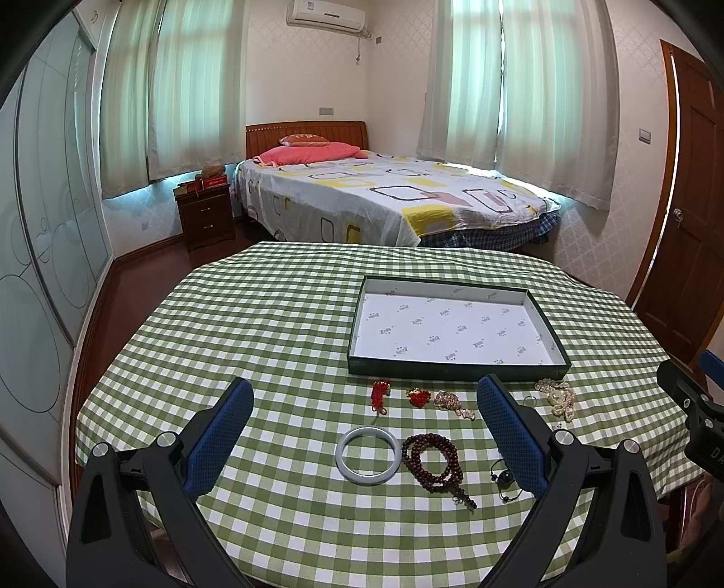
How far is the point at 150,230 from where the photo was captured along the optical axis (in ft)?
6.099

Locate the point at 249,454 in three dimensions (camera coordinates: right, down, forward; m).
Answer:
(-0.127, 0.166, 0.252)

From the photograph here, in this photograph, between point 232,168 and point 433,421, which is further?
point 232,168

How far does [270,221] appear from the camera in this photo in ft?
5.268

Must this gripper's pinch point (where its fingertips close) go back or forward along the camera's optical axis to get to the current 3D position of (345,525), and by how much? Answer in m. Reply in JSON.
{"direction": "forward", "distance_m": 0.066}

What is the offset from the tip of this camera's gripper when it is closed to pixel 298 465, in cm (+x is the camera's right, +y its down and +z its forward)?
(-6.9, 13.6, 11.8)

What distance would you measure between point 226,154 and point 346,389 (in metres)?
2.418

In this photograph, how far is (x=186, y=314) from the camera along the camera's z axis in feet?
1.473

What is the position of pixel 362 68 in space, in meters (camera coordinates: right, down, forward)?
(-0.033, -2.617, 2.277)

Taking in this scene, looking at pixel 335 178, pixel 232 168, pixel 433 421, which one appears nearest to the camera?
pixel 433 421

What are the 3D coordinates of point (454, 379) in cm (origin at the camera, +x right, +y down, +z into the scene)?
(11.8, 10.3, 34.7)

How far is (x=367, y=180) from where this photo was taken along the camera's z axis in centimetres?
117.2

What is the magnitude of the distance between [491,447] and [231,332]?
1.362 feet

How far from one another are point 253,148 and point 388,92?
4.818 feet

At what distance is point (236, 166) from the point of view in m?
2.063

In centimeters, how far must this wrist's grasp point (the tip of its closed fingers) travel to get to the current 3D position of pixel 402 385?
23.3

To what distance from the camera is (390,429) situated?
29.2 centimetres

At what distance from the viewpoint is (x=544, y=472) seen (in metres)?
0.057

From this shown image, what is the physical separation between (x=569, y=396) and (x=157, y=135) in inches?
105.79

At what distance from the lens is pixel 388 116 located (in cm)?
238.8

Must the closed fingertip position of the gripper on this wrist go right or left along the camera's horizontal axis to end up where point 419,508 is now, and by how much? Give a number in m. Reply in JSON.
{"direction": "right", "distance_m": 0.052}

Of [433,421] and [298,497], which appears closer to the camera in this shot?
[298,497]

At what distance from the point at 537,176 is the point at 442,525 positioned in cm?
193.7

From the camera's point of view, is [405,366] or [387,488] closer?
[387,488]

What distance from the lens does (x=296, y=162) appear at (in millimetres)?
1931

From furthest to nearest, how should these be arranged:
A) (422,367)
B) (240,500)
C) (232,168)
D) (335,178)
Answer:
(232,168), (335,178), (422,367), (240,500)

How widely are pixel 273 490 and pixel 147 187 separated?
255.5 cm
